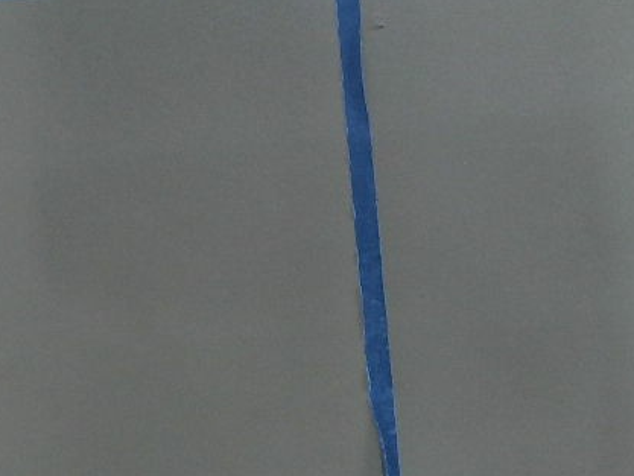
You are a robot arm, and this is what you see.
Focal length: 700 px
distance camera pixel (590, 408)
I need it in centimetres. 28 centimetres, roughly.
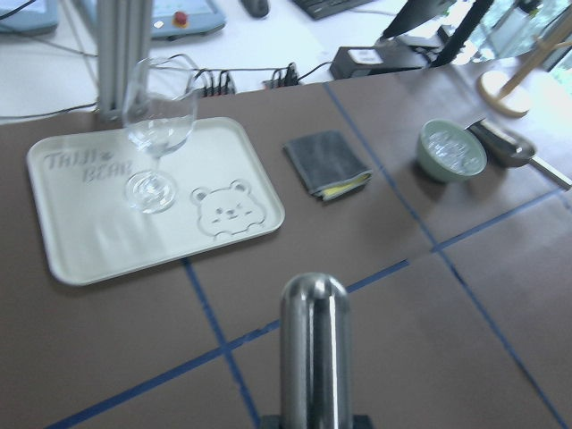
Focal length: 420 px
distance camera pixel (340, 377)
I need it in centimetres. 12 centimetres, roughly.
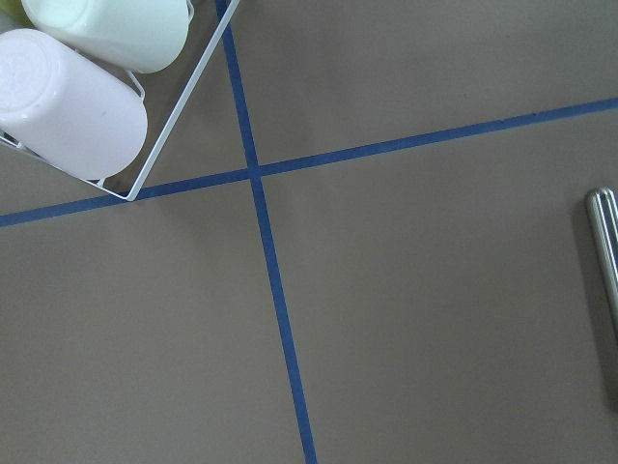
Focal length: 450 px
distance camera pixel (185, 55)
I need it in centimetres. 41 centimetres, roughly.
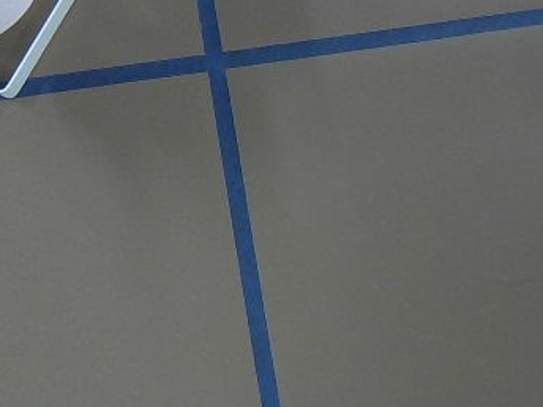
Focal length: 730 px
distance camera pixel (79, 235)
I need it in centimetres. 41 centimetres, roughly.
